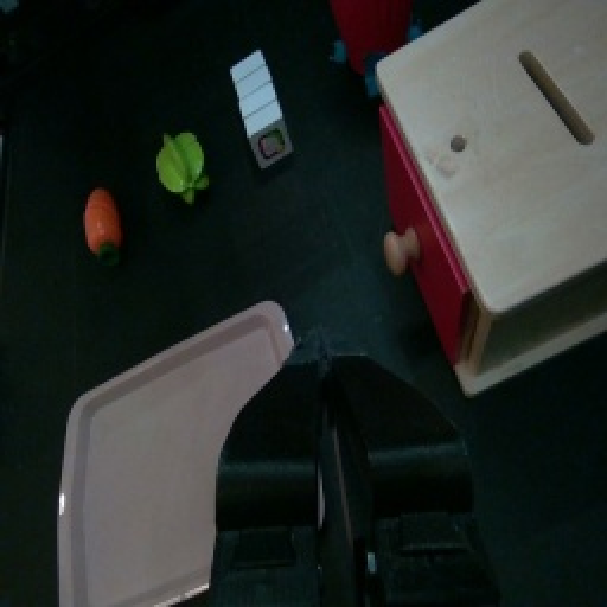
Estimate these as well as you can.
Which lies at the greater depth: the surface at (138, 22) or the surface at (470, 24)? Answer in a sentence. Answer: The surface at (138, 22) sits farther back.
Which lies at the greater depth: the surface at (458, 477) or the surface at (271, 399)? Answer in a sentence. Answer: The surface at (271, 399) sits farther back.
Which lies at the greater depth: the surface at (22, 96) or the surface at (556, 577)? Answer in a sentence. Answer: The surface at (22, 96) sits farther back.
